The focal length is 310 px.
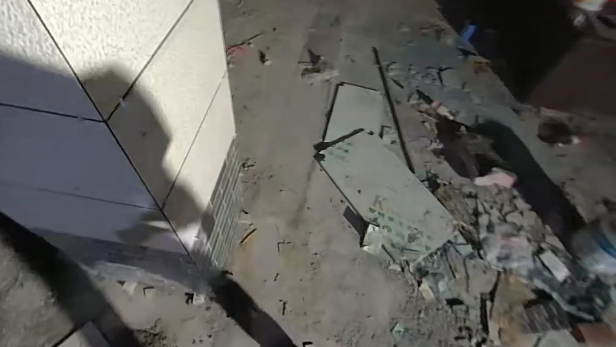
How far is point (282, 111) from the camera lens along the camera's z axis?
7.088ft

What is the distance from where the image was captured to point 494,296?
5.264 feet

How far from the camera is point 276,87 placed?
2267 millimetres

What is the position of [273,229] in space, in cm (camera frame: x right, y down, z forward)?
(-18.8, 30.6, 168.2)

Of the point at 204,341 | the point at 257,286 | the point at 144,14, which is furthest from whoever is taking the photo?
the point at 257,286

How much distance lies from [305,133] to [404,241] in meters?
0.924

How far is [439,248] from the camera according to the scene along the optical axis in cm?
168.9

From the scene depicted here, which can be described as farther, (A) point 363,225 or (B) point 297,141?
(B) point 297,141

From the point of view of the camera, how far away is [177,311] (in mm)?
1442

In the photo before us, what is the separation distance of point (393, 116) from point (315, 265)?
127.1 centimetres

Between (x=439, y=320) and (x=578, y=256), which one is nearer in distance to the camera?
(x=439, y=320)

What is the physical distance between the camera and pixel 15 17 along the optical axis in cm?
35.3

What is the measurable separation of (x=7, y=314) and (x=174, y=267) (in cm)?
93.4

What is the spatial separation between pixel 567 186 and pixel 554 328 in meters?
0.993

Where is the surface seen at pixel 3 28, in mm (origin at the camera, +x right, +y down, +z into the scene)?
(-361, -172, 367)

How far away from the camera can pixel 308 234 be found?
5.484ft

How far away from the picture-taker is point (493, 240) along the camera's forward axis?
177.3cm

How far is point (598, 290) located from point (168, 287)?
2.234 m

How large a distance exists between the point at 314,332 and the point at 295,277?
27.0 centimetres

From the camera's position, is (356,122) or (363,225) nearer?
(363,225)

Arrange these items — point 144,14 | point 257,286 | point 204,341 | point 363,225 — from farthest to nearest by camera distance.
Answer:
point 363,225 → point 257,286 → point 204,341 → point 144,14

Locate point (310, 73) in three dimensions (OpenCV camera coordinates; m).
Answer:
(0.019, -0.773, 2.392)

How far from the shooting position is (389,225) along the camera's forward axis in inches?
68.18
